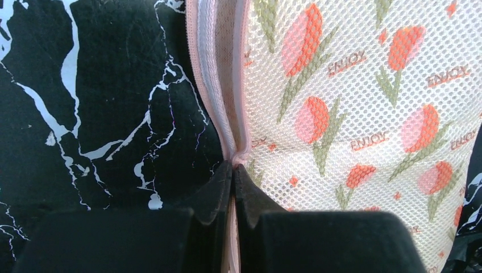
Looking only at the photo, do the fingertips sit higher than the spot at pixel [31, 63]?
no
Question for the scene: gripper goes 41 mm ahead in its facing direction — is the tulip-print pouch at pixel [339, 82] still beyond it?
no
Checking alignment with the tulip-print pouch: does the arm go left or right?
right
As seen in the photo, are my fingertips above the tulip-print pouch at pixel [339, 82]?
no
